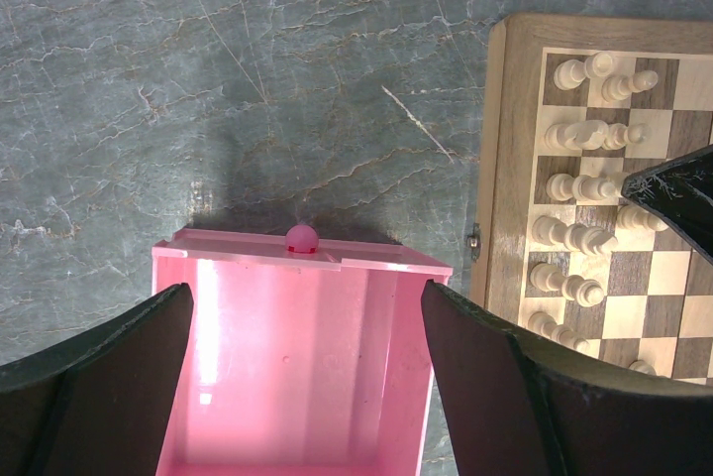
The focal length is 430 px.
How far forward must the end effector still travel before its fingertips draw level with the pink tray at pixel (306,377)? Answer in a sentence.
The fingertips would draw level with the pink tray after a forward move of 33 mm.
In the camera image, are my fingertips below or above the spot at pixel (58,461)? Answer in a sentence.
In the camera image, the fingertips are above the spot at pixel (58,461).
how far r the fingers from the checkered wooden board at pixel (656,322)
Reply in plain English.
Straight-line range from the fingertips to the checkered wooden board: 284 mm.
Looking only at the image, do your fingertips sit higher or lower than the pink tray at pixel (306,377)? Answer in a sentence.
In the image, the fingertips appear higher than the pink tray at pixel (306,377).
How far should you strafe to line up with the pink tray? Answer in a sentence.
The side offset from the fingertips to the pink tray works out to 2 mm to the left.
